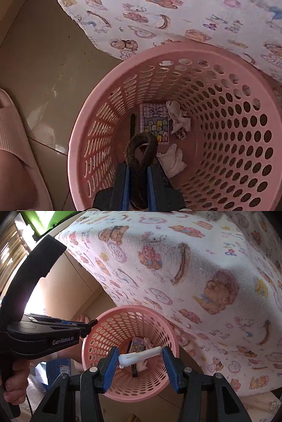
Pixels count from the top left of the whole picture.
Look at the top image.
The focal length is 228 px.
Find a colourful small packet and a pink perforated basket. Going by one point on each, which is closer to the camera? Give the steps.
Colourful small packet: at (155, 122), depth ~ 39.4 cm
Pink perforated basket: at (266, 131), depth ~ 24.4 cm
Depths: 24.4 < 39.4
Closer to the camera: pink perforated basket
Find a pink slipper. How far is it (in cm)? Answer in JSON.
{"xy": [3, 138], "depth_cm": 33.1}
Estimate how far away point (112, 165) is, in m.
0.381
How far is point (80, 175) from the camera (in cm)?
20.1
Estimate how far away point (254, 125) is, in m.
0.264
